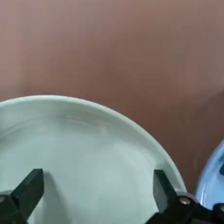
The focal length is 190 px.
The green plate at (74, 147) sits 0.031 m from the gripper's fingertips.
